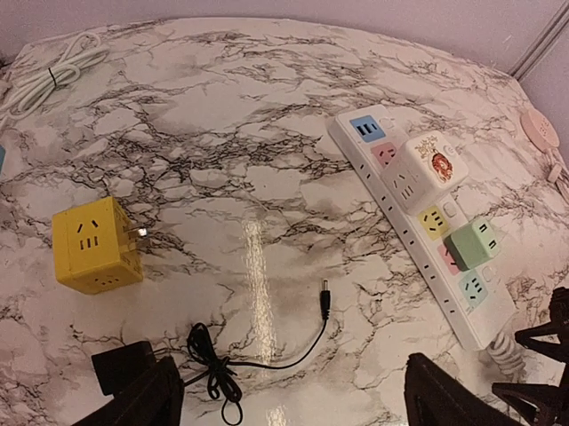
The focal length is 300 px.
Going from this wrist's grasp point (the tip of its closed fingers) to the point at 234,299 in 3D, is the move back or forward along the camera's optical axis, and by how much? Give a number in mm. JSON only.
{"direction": "forward", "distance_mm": 159}

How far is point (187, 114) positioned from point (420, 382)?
0.34m

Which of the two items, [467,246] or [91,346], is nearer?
[91,346]

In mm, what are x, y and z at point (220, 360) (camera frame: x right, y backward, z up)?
(-56, -221, -115)

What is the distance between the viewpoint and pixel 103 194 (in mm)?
267

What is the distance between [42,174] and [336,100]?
379 mm

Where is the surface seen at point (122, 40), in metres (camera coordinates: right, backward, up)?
(-0.267, -0.368, 0.284)

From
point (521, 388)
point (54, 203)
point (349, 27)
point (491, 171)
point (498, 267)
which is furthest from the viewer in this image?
point (349, 27)

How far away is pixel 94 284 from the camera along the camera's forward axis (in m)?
0.21

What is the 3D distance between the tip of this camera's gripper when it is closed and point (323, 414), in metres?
0.18

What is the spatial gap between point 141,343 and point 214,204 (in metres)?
0.14

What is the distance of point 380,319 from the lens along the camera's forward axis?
0.877 feet

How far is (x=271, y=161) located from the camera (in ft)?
1.04

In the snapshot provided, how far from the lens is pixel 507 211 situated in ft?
1.18

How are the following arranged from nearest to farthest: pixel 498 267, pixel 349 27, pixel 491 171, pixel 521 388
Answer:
pixel 521 388 → pixel 498 267 → pixel 491 171 → pixel 349 27

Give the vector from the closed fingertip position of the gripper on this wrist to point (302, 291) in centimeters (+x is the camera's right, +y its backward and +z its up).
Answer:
(1.0, -17.3, -1.2)

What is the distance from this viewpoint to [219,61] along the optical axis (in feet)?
1.22

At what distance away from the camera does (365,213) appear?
0.31 m

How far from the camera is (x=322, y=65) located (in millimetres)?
404

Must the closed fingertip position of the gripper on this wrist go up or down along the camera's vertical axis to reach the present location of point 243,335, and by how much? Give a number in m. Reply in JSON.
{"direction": "down", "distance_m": 0.046}

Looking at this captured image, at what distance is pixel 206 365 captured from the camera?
0.717 ft

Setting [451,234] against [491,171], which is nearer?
[451,234]

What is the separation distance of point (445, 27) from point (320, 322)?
2.019 ft

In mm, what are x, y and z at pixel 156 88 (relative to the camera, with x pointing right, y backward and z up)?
(-172, -334, 168)

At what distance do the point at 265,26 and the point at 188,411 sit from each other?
1.741 ft

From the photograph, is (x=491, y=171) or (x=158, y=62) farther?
(x=491, y=171)

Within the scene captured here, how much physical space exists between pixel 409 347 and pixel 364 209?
0.492ft
